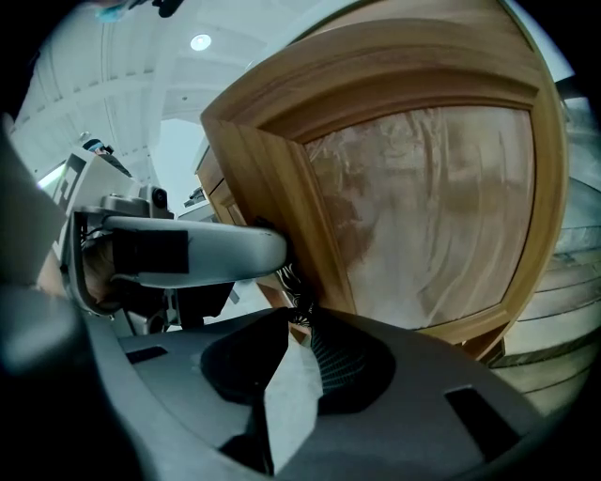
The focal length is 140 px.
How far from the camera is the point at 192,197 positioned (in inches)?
88.94

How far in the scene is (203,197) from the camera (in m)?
2.117

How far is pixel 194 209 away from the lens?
80.2cm

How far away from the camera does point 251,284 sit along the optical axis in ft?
3.749

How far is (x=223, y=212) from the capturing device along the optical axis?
12.92 inches

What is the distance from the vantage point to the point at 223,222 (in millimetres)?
350

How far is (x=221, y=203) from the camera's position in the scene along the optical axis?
30.7 centimetres

